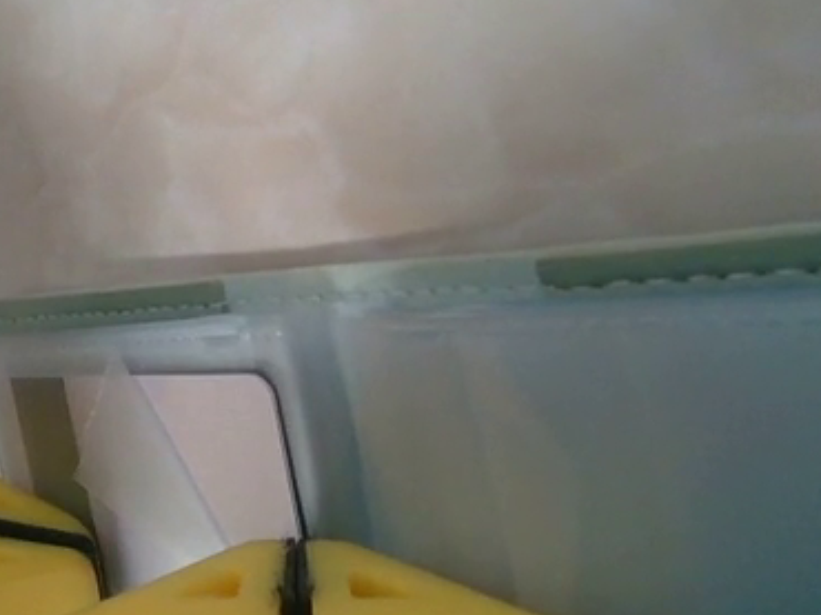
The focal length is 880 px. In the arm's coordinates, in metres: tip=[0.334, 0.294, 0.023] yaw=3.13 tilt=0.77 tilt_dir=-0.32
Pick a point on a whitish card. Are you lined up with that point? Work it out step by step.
Whitish card: at (189, 471)
Going straight down, the gripper lands at: (366, 541)
Offset right in the picture ≈ -0.022 m
Offset up in the picture ≈ 0.004 m
Picture right, in the arm's axes = (cos(yaw), sin(yaw)) = (cos(3.13), sin(3.13)) = (-1.000, 0.012)
Picture up, in the arm's axes = (-sin(yaw), cos(yaw)) = (-0.012, -1.000)
Move = offset right × picture right + offset up × picture up = -0.022 × (-1.000, 0.012) + 0.004 × (-0.012, -1.000) = (0.022, -0.004) m
Goal = tip + move = (0.334, 0.294) + (0.022, -0.004) = (0.356, 0.290) m
Distance to move = √(0.022² + (-0.004)²) = 0.022 m
Lined up (within 0.02 m)? 0.022 ≥ 0.02, so no
